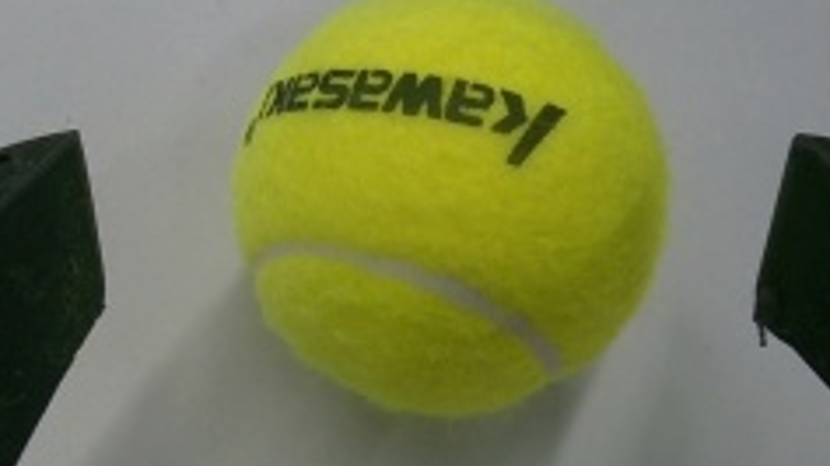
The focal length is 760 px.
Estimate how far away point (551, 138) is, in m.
0.092
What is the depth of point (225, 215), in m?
0.151
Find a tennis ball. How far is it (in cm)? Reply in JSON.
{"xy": [450, 166], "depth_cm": 9.0}
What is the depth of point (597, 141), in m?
0.095
